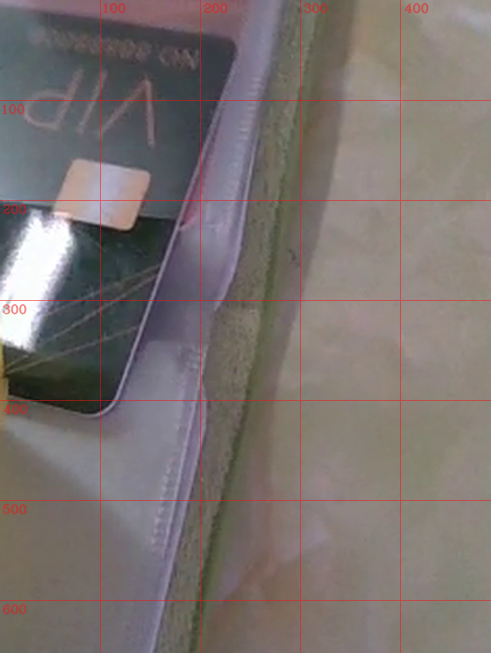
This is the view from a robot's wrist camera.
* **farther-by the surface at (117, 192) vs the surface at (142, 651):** 2.2 cm
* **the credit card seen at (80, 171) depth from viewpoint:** 11.5 cm
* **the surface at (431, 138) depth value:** 11.6 cm
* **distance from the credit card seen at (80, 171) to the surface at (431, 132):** 5.0 cm
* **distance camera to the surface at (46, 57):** 12.6 cm
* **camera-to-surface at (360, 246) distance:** 11.1 cm
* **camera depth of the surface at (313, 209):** 11.4 cm
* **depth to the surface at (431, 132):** 11.6 cm
